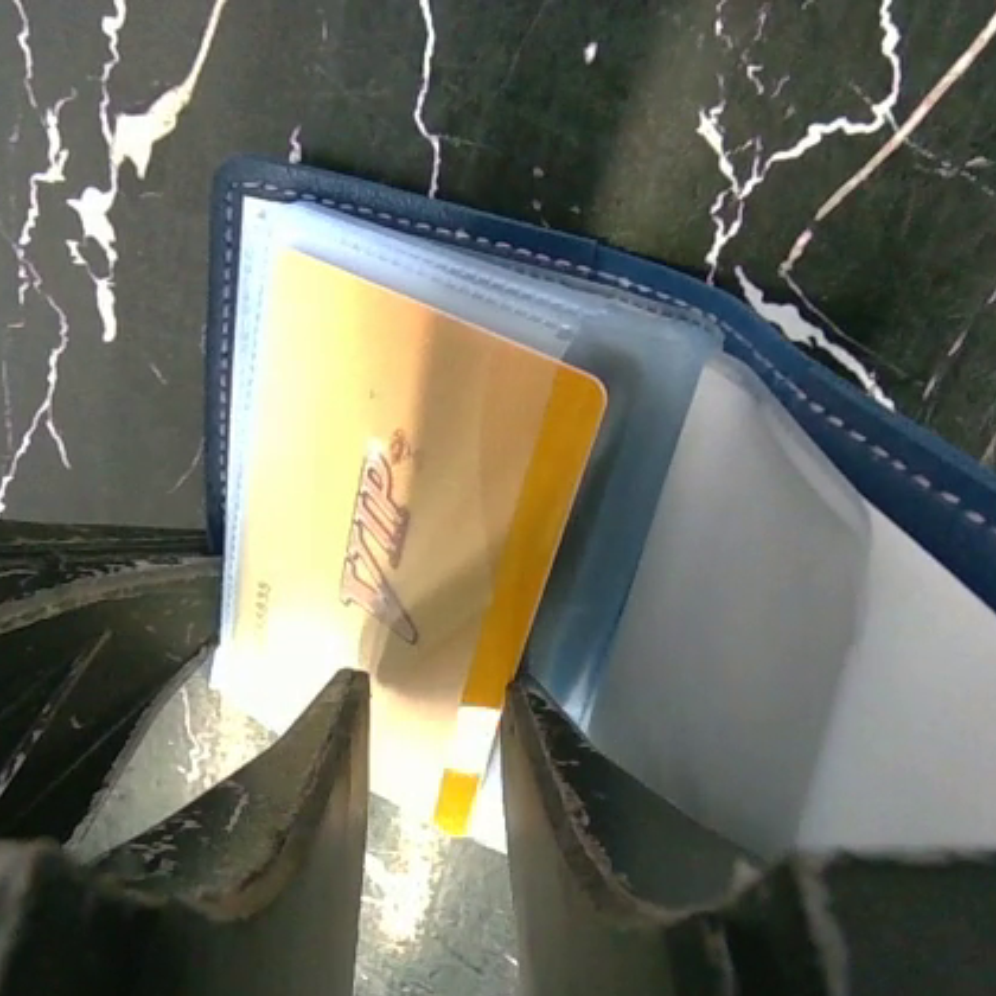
[request] Is there more horizontal room between the card holder near (985, 522) and the right edge of the photo than between it and the left edge? Answer in JSON.
[reply] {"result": "no"}
[request] Bucketing x into two bins where bin 0 is the right half, which does the part of the card holder near (985, 522) fall in, column 1 or column 0? Answer in JSON.
[reply] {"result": "column 0"}
